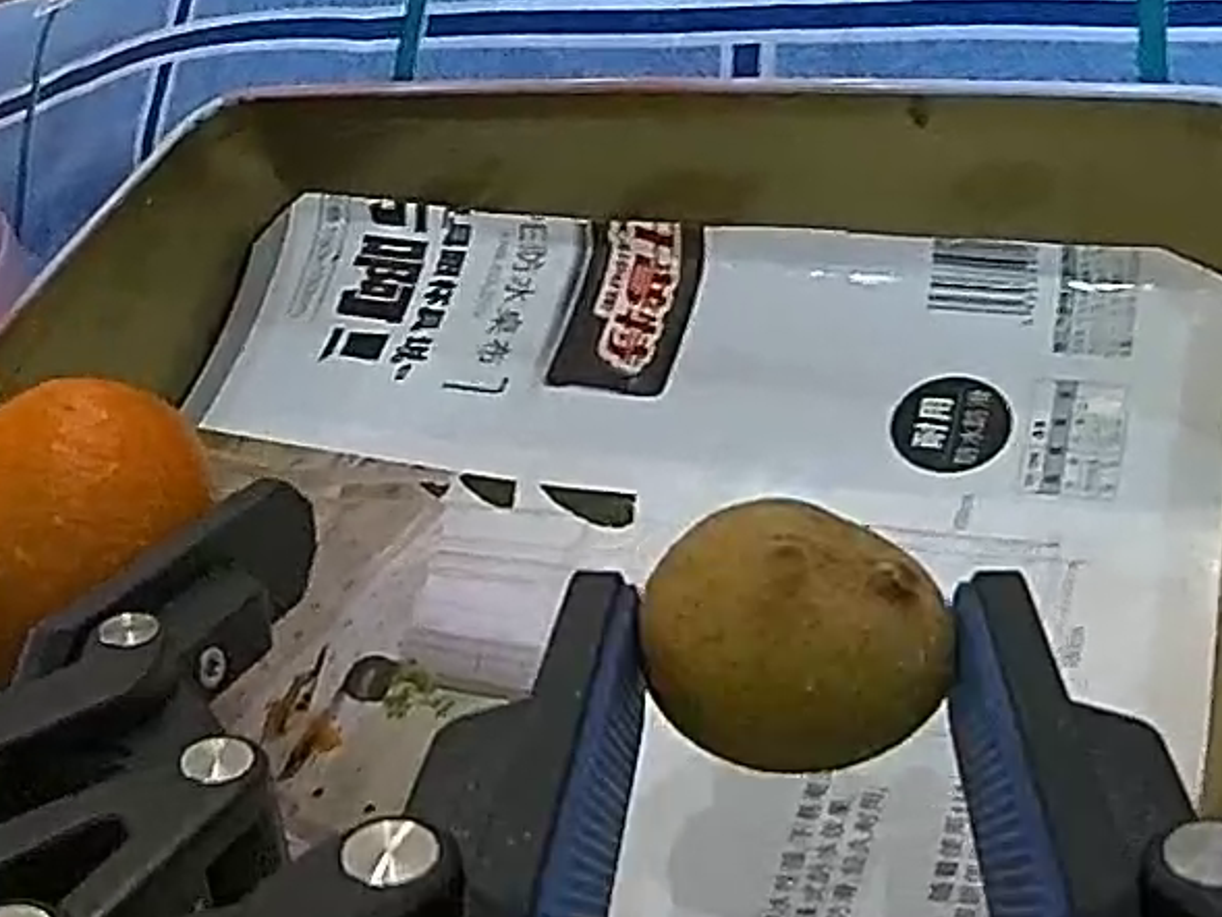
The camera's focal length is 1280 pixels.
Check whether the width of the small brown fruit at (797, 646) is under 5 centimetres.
Yes
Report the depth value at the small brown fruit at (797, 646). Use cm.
10.6 centimetres
